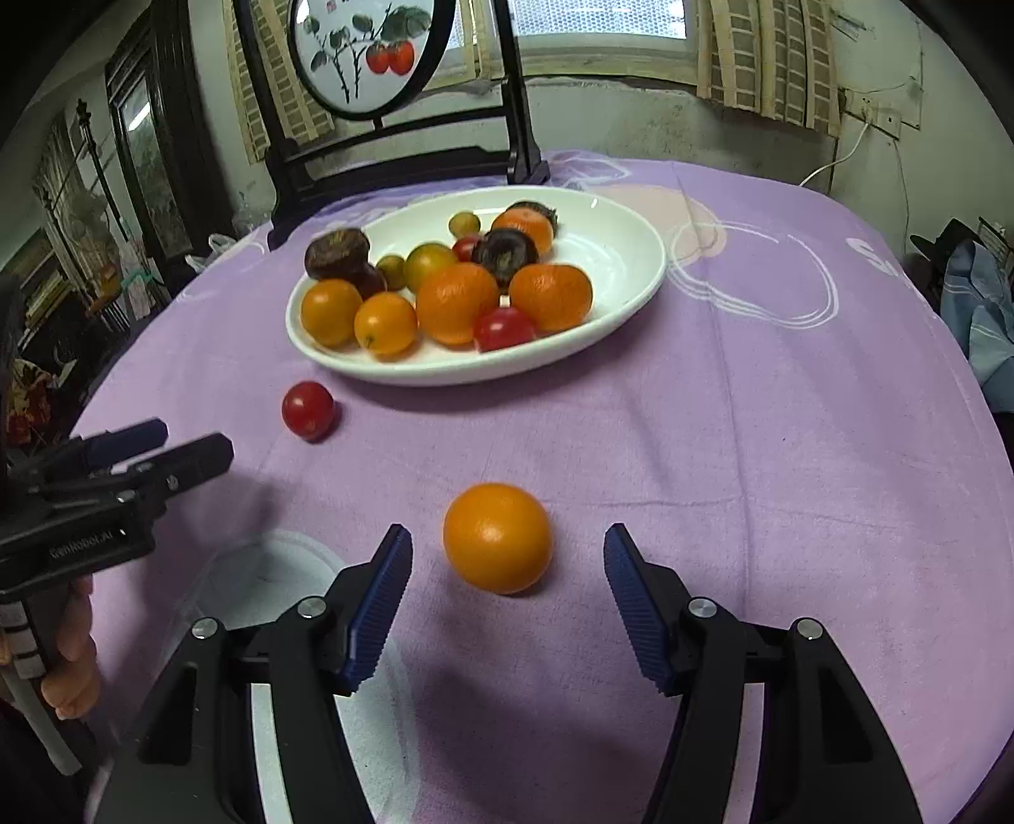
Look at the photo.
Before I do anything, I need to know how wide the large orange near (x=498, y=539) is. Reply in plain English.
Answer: I'd say 35 mm.
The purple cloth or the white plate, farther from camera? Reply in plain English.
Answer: Probably the white plate.
